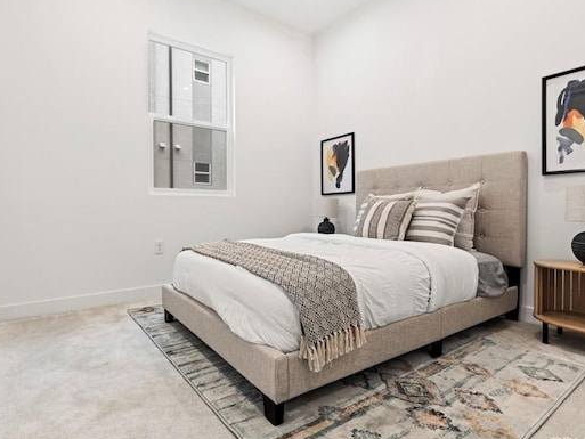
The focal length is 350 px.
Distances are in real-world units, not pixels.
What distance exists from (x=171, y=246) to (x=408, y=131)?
269cm

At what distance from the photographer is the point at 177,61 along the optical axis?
3653 millimetres

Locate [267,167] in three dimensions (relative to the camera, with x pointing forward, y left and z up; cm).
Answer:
(425, 32, 65)

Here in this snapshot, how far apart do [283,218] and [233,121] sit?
1338 mm

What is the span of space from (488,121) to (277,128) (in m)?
2.33

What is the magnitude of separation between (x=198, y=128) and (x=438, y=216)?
2.63 meters

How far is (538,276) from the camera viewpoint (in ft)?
7.71

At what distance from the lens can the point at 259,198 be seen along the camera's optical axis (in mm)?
4179

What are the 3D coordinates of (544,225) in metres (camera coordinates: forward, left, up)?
(2.65, -1.87, -0.04)

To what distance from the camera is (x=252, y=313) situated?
1512 millimetres

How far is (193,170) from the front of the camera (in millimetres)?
3808

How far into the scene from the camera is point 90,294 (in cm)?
304

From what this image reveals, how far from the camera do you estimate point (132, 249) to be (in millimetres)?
3268

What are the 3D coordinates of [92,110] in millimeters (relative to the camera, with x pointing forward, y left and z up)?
(3031, 1801, 986)

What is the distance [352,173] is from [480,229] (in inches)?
63.5

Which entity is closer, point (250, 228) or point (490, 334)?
point (490, 334)

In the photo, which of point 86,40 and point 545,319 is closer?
point 545,319

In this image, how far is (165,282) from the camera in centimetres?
348

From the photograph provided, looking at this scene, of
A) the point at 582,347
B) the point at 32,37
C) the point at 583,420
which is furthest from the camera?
the point at 32,37

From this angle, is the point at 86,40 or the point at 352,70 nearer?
the point at 86,40

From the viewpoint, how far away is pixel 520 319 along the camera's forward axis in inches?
109

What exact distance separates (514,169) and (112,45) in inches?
142

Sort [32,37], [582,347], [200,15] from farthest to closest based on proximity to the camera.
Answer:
1. [200,15]
2. [32,37]
3. [582,347]
